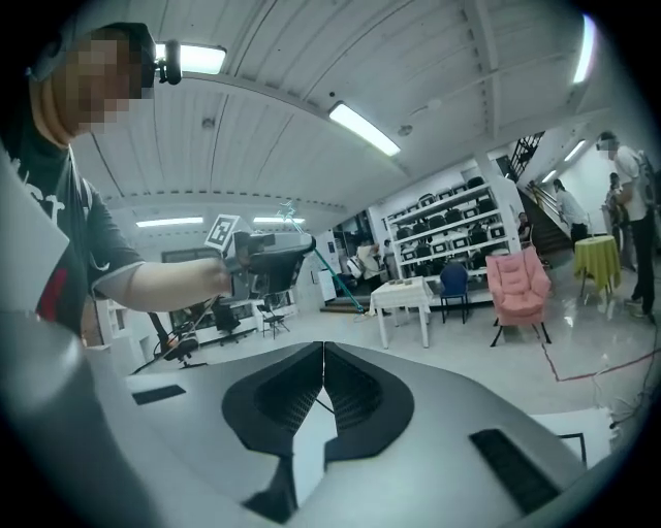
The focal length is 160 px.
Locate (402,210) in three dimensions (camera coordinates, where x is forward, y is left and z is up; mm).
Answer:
(2902, -1483, 1071)

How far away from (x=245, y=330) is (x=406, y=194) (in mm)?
7742

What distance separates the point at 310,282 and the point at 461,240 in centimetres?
411.4

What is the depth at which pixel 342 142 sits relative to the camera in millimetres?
1932

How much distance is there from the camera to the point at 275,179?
97.36 inches

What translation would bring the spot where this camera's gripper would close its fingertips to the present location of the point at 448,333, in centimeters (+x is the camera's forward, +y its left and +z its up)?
(151.8, -154.9, -84.7)

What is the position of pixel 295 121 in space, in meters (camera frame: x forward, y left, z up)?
(1.437, 0.385, 1.675)

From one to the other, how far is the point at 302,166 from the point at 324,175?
526mm

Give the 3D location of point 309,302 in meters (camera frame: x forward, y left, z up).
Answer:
(4.857, 0.617, -1.237)

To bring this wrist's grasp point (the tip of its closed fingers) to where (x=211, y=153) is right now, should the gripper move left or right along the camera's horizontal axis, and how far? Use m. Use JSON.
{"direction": "left", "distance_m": 1.495}

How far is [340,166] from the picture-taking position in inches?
97.99

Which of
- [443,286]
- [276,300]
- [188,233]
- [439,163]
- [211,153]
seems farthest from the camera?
[276,300]

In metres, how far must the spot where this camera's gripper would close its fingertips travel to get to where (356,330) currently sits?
2.92

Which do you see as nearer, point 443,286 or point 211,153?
point 211,153

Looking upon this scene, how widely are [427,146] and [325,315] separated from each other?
4507 millimetres

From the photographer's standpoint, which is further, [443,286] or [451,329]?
[443,286]

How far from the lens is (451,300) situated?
2209 millimetres

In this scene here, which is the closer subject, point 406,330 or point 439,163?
point 406,330

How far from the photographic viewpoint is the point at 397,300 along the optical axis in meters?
1.70

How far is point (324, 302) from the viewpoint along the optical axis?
5.17m

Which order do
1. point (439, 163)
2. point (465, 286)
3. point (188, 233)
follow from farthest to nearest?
point (188, 233) → point (439, 163) → point (465, 286)

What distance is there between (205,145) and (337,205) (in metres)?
3.28

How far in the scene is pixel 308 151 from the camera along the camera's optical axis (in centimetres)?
198.0

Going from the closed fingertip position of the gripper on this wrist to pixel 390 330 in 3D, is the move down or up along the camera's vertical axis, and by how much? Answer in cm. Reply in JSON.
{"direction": "down", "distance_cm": 101.4}

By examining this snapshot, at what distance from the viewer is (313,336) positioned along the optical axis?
9.470 feet

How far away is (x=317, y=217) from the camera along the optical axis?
160.89 inches

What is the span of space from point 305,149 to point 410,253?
2.59 metres
